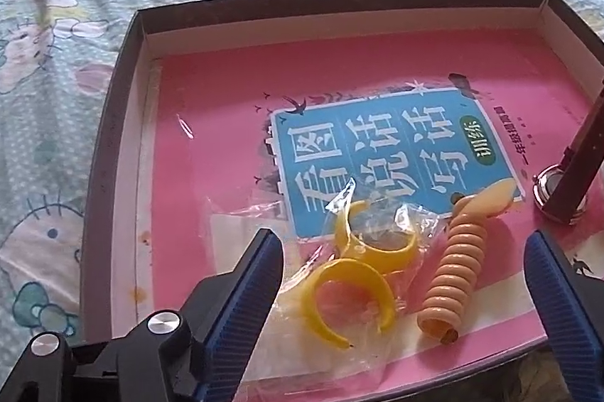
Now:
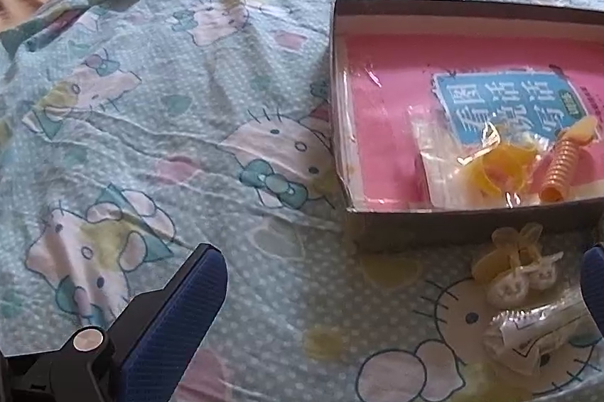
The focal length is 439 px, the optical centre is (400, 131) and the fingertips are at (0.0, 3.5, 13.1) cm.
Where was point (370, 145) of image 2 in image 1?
[168, 249]
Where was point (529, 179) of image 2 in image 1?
[400, 301]
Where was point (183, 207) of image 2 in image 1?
out of view
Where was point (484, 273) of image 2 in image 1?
out of view
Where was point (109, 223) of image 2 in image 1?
out of view
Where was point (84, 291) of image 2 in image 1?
out of view
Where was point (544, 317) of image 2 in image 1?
out of view
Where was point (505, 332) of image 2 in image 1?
out of view
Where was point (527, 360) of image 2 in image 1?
out of view
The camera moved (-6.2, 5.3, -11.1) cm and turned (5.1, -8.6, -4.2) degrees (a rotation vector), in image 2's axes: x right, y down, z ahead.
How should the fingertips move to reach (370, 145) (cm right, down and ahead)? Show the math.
In image 1: (168, 249)
Lens distortion: too large to triangulate
Depth by eye ≈ 29.2 cm
Right of the camera = (x − centre x) × depth ÷ focal length = (370 − 400) × 29.2 ÷ 439 = -2.0 cm
Down from the camera = (y − centre y) × depth ÷ focal length = (145 − 131) × 29.2 ÷ 439 = 0.9 cm
From the fingertips = (right, down, depth) − fingertips = (-2.0, 0.9, 29.2) − (0.0, 3.5, 13.1) = (-2.0, -2.6, 16.1) cm
Would the fingertips close on that exact spot? no
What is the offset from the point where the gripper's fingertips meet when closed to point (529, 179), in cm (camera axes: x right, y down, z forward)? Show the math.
In image 1: (400, 301)
Lens distortion: small
With the camera's turn undone = (400, 301) rotated by (-5.1, 8.6, 4.2) degrees = (453, 352)
Shift in y = 352 − 179 = 173 px
Pixels from centre = 352 − 131 = 221 px
Depth = (focal length × move down − pixels from centre × move ahead) ÷ shift = (439 × 5.3 − 221 × (-11.1)) ÷ 173 = (2326.7 − (-2453.1)) ÷ 173 = 4779.8 ÷ 173 = 27.6 cm
Right of the camera ≈ 8.4 cm
Down from the camera ≈ 3.1 cm
From the fingertips = (right, down, depth) − fingertips = (8.4, 3.1, 27.6) − (0.0, 3.5, 13.1) = (8.4, -0.4, 14.5) cm
Would the fingertips close on that exact spot? no
